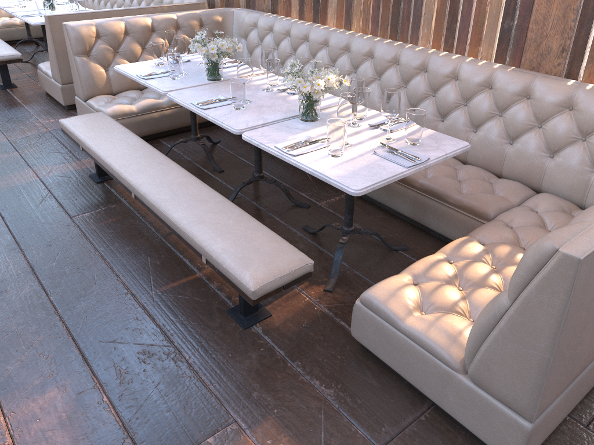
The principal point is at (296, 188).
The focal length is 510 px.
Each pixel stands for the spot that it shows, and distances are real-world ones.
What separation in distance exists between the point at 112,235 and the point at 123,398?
1184 mm

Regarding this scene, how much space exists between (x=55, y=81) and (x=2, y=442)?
377 centimetres

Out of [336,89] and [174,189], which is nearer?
[174,189]

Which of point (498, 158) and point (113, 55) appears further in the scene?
point (113, 55)

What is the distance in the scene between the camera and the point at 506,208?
2672 mm

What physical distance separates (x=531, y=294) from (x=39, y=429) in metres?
1.69

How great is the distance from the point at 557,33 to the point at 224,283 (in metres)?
2.26

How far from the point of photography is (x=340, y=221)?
308 cm

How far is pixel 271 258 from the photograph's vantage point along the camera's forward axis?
205 cm

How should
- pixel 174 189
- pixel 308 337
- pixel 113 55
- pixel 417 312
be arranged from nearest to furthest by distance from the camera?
pixel 417 312
pixel 308 337
pixel 174 189
pixel 113 55

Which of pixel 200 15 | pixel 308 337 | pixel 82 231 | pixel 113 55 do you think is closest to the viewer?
pixel 308 337

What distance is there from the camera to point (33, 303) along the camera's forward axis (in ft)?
7.81

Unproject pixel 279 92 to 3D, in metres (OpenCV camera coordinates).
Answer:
(-0.11, -0.58, 3.12)

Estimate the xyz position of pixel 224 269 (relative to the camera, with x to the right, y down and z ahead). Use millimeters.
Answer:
(-286, 322, 2033)

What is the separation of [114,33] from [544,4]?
3206 millimetres

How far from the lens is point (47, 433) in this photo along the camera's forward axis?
1.78 meters

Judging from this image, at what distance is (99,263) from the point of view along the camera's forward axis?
2665mm

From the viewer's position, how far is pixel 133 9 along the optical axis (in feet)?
15.9

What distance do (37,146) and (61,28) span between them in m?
1.17

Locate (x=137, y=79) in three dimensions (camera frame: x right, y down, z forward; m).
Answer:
(-1.05, -0.72, 3.37)

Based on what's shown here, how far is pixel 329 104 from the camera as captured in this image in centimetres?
293

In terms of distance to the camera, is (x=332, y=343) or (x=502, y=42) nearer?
(x=332, y=343)

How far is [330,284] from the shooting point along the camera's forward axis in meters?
2.52
